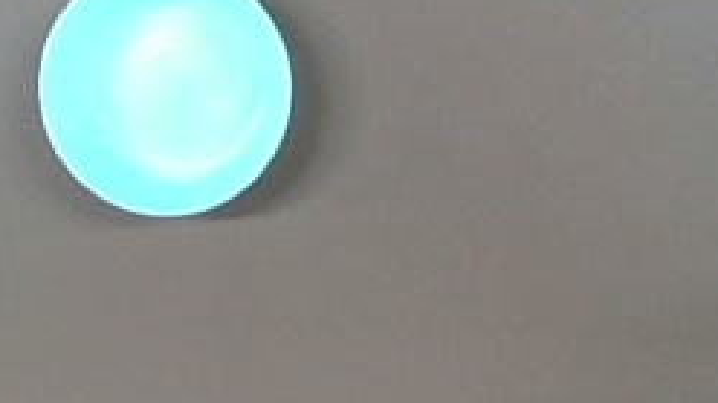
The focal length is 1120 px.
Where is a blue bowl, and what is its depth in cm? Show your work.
Pixel: (169, 91)
Edge pixels: (39, 88), (293, 88)
Span in the image = 293 - 39 = 254 px
Physical span ≈ 12.2 cm
Depth = focal length × physical span / span in the image = 1120 × 12.2 / 254 = 53.8 cm
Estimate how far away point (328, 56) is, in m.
0.565
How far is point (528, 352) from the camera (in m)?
0.578
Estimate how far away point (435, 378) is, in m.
0.582
